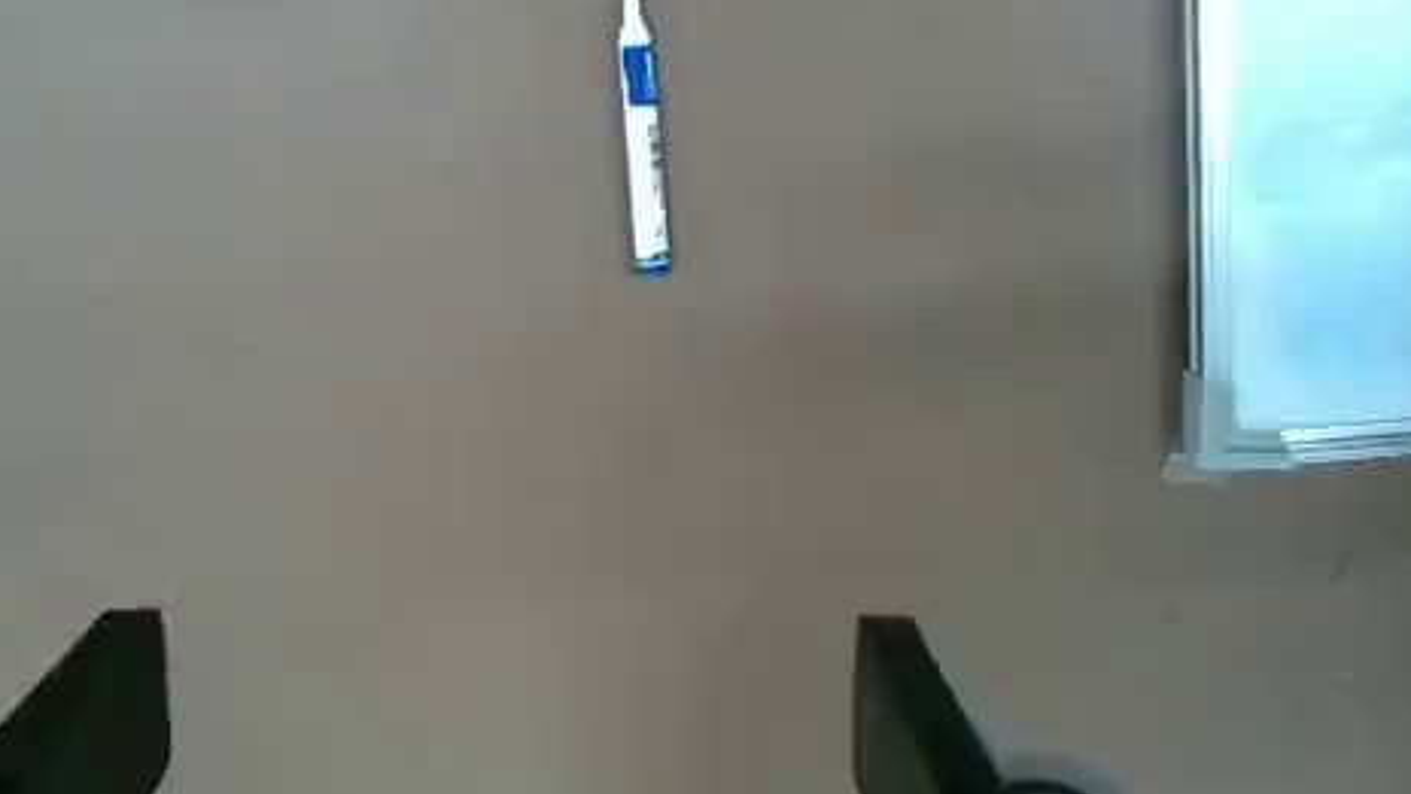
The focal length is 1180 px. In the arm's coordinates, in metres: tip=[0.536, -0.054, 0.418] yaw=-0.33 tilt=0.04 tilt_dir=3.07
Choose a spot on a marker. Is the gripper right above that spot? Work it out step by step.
Marker: pixel (630, 44)
Where the gripper would land: (610, 238)
Offset right in the picture ≈ 0.010 m
Offset up in the picture ≈ 0.092 m
Picture right, in the arm's axes = (cos(yaw), sin(yaw)) = (cos(-0.33), sin(-0.33)) = (0.946, -0.324)
Picture up, in the arm's axes = (-sin(yaw), cos(yaw)) = (0.324, 0.946)
Move = offset right * picture right + offset up * picture up = 0.010 * (0.946, -0.324) + 0.092 * (0.324, 0.946) = (0.039, 0.084) m
Goal = tip + move = (0.536, -0.054) + (0.039, 0.084) = (0.575, 0.030) m
Distance to move = sqrt(0.039^2 + 0.084^2) = 0.093 m
Lined up (within 0.02 m)? 0.093 >= 0.02, so no
